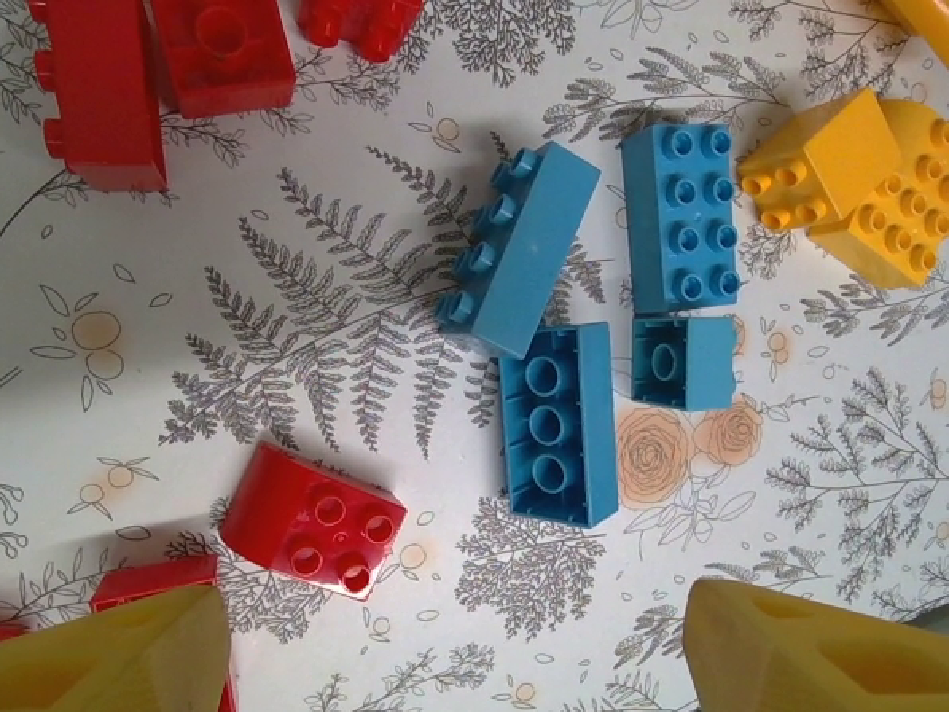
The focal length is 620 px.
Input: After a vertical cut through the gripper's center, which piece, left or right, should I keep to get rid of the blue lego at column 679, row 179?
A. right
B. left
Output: B
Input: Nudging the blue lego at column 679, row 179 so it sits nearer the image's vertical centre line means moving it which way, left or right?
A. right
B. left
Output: B
